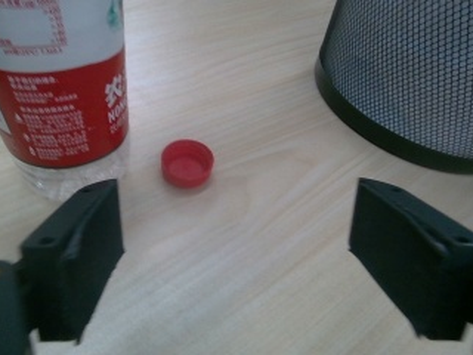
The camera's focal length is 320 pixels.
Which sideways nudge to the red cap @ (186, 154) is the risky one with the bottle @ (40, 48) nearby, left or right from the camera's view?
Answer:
left
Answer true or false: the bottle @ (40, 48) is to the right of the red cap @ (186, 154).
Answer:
false
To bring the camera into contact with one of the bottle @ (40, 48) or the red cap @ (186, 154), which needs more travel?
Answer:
the red cap
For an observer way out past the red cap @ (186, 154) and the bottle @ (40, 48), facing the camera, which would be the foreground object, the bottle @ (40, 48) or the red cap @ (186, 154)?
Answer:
the red cap
